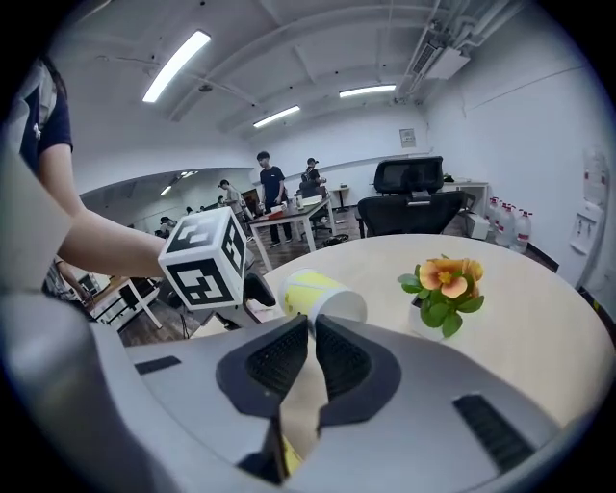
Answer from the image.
Q1. How much extra depth does the spot at <252, 162> have over the spot at <304, 247>?
A1. 1.94 metres.

Q2. How much extra depth does the spot at <231, 169> have over the spot at <217, 141>?
A2. 1.17 metres.

Q3. How much extra depth does the spot at <255, 125> have over the spot at <364, 278>?
A3. 2.60 metres.

Q4. What's the distance from my viewpoint to the spot at <264, 228>?
A4. 4.55 metres.

Q5. Based on this photo, what's the distance between the spot at <231, 169> and the spot at <217, 141>?
A5. 1.22 metres.

